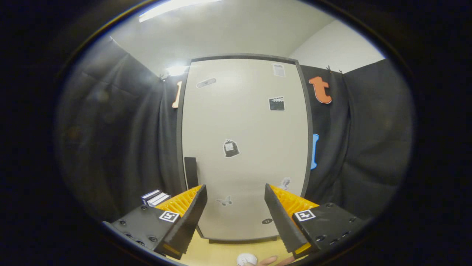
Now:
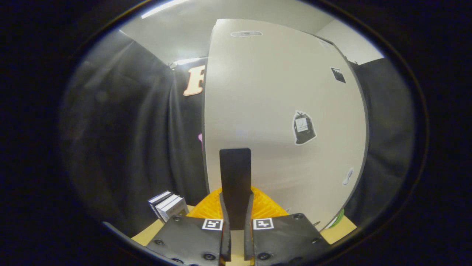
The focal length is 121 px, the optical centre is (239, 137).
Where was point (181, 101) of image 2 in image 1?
[170, 112]
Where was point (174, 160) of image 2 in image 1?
[163, 164]
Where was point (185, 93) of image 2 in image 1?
[173, 105]
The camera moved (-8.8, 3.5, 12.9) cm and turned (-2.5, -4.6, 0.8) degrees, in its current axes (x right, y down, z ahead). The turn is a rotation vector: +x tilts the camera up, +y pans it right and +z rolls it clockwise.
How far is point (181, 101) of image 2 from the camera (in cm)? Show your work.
Same point in image 1: (170, 112)
Lens distortion: too large to triangulate
Estimated depth ≈ 79.5 cm
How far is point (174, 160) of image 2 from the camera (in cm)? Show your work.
Same point in image 1: (163, 164)
Lens distortion: too large to triangulate
Estimated depth ≈ 70.3 cm
